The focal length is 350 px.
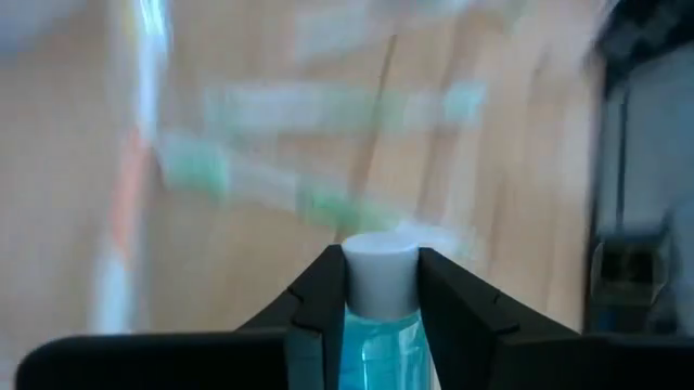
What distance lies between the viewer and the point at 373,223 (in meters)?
0.204

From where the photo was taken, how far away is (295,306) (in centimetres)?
6.9

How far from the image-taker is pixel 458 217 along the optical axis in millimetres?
236

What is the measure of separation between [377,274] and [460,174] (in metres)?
0.169

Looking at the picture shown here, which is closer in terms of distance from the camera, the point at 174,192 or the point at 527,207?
the point at 174,192

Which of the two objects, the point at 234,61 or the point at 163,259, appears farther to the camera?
the point at 234,61

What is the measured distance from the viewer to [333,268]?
0.291 ft

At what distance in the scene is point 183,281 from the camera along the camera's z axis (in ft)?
0.506

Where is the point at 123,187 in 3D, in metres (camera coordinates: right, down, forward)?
(-0.097, -0.005, 0.149)

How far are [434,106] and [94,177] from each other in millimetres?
200

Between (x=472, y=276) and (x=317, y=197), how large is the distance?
0.390ft

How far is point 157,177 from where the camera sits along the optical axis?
0.513ft

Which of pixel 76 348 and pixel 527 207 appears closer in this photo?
pixel 76 348

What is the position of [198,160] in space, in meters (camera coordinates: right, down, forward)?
(-0.071, -0.018, 0.166)

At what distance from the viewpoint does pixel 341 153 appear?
7.98 inches

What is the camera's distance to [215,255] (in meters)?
0.162

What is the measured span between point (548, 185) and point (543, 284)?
81mm

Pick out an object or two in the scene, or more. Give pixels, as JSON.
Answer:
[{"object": "teal tube", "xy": [378, 336]}]
